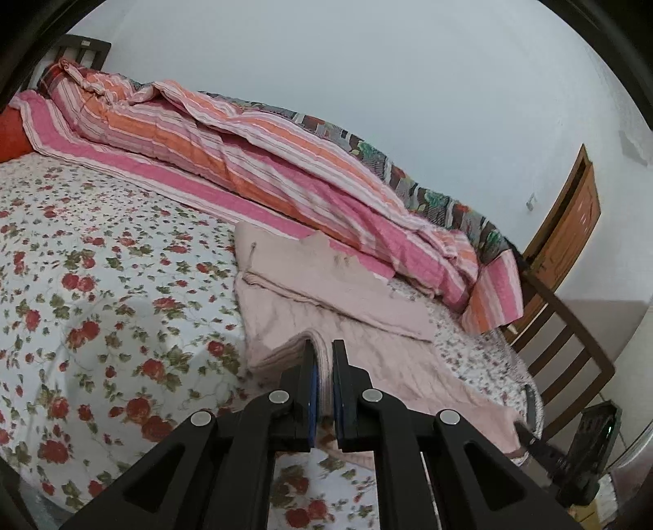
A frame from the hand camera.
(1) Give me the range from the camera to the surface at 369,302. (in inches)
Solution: 16.6
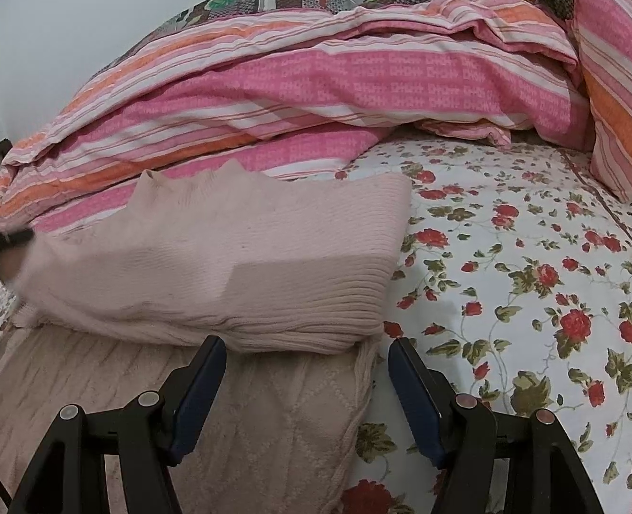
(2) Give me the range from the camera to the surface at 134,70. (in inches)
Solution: 11.7
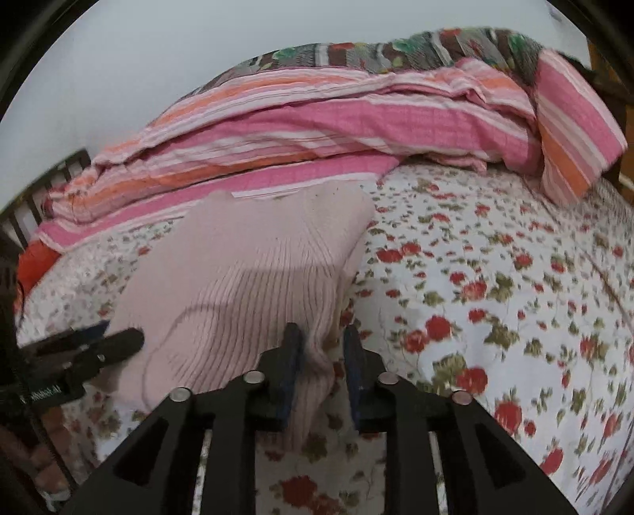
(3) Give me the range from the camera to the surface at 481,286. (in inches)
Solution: 6.2
